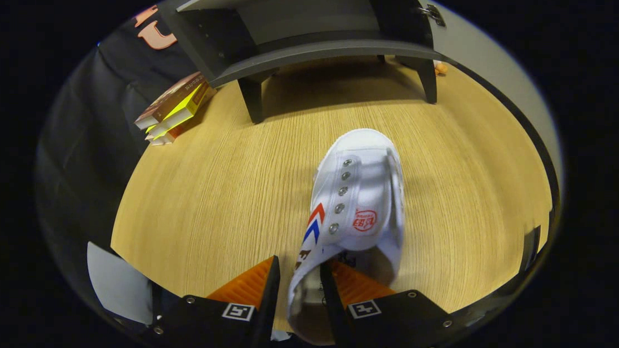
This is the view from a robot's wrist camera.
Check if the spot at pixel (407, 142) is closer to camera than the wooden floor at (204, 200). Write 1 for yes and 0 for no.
1
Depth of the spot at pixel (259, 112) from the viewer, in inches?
11.9 inches, roughly.
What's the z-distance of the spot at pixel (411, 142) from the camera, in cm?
Somewhere near 20.9 centimetres.
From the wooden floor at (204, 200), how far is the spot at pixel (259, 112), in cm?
19.7 centimetres or so.
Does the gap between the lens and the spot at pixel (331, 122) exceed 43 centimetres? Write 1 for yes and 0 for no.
0
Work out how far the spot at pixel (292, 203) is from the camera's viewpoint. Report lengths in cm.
20.4 centimetres or so.
